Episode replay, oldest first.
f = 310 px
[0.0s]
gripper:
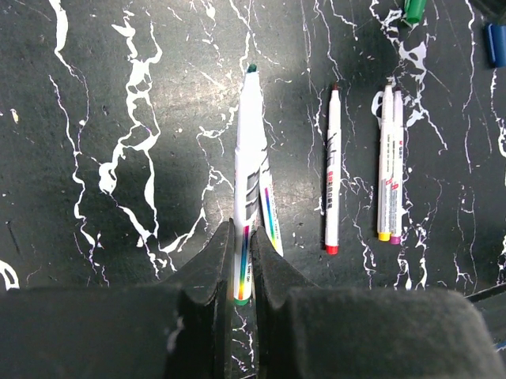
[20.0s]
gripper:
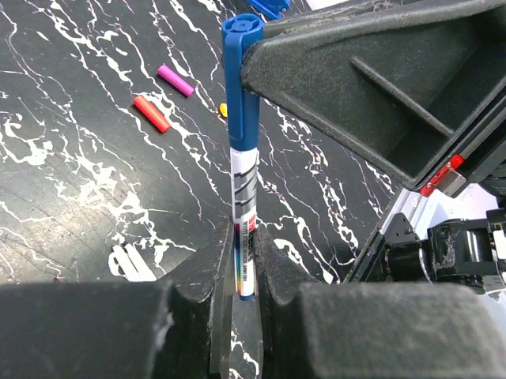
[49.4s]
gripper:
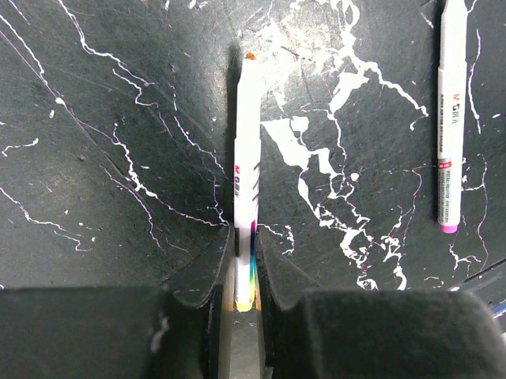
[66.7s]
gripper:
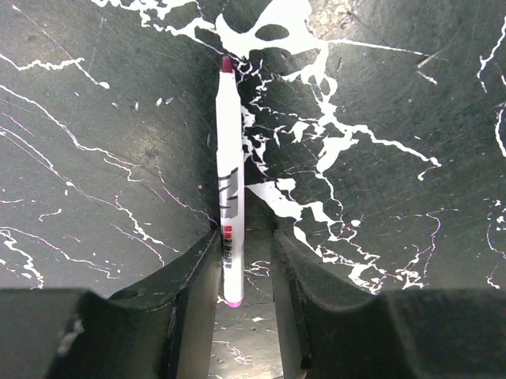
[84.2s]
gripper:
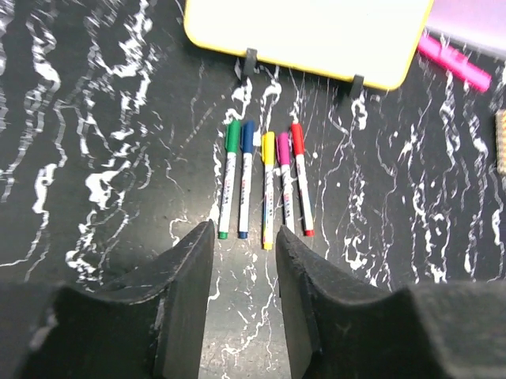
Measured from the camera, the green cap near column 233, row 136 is 36.7cm away.
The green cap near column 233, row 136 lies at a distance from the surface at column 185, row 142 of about 5.6cm.
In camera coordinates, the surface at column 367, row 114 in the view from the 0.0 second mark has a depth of 25.1cm.
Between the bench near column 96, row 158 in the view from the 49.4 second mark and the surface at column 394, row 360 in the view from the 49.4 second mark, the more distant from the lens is the bench near column 96, row 158 in the view from the 49.4 second mark.
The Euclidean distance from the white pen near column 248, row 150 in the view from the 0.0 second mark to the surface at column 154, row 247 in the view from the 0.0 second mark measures 13.3cm.
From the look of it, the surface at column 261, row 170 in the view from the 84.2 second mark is 37.9cm from the camera.
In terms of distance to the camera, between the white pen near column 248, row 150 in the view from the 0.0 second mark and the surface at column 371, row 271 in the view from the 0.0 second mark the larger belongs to the surface at column 371, row 271 in the view from the 0.0 second mark.
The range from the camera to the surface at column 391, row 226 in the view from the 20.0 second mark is 49.6cm.
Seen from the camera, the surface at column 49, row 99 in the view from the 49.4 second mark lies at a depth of 10.1cm.
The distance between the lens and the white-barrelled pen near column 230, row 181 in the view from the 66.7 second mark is 11.7cm.
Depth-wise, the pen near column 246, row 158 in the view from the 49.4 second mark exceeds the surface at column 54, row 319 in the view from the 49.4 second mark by 8.9cm.
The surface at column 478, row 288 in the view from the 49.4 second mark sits 24.6cm from the camera.
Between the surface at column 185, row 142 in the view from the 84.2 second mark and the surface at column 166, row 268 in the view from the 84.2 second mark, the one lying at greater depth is the surface at column 185, row 142 in the view from the 84.2 second mark.
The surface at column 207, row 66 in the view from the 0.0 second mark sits 21.1cm from the camera.
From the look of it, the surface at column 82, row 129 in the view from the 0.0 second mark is 19.6cm from the camera.
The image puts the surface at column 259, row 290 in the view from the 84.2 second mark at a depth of 35.3cm.
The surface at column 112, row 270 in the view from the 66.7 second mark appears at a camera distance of 16.2cm.
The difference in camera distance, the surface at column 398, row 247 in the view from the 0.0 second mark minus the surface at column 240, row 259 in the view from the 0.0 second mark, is 15.6cm.
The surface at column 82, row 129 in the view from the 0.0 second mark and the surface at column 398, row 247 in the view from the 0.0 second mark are 27.2cm apart.
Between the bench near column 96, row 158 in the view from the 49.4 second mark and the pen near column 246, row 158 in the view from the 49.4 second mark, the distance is 5.6cm.
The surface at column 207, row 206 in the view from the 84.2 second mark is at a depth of 35.5cm.
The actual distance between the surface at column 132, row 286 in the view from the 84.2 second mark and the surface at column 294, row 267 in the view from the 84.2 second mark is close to 4.6cm.
